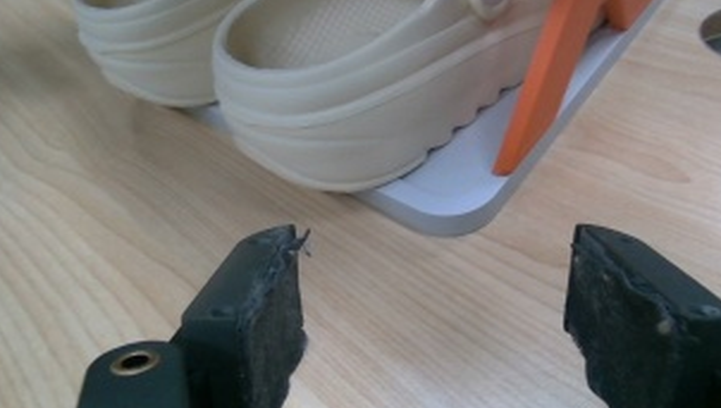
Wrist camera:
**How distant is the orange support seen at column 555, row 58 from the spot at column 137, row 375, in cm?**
16.6 cm

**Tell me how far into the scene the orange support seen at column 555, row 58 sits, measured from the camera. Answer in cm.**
18.0 cm

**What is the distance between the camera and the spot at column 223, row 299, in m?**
0.075 m

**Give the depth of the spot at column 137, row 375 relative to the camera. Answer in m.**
0.065 m

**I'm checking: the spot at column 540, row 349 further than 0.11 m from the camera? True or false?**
True

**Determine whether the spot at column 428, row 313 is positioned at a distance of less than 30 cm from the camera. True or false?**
True

